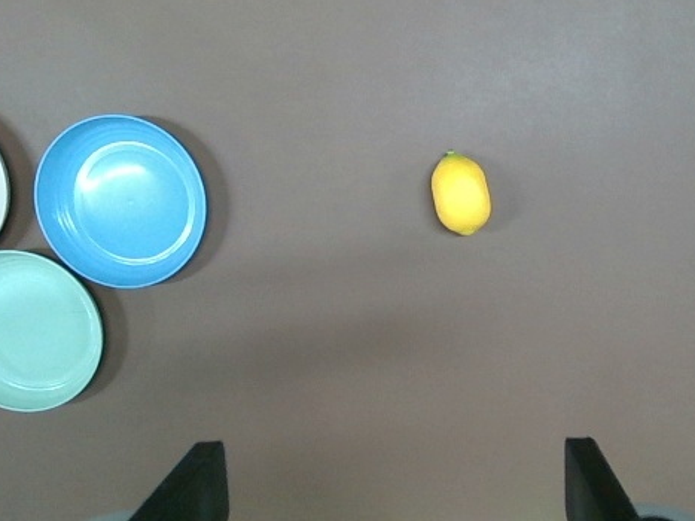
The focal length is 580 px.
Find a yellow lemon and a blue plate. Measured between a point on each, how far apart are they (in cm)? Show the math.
Yellow lemon: at (462, 195), depth ≈ 59.7 cm
Blue plate: at (121, 201), depth ≈ 66.0 cm
Gap across the image ≈ 39.0 cm
Depth gap = 66.0 - 59.7 = 6.3 cm
Distance = √(gap across the image² + depth gap²) = √(39.0² + 6.3²) = 39.5 cm
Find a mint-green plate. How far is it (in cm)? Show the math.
Location: (21, 329)
Opposite edges: (29, 253), (29, 411)
Apparent size = 411 - 253 = 158 px
Physical size ≈ 19.3 cm
Depth = focal length × physical size / apparent size = 580 × 19.3 / 158 = 70.8 cm
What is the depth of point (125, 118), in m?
0.637
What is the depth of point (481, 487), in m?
0.705
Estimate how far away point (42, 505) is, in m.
0.734
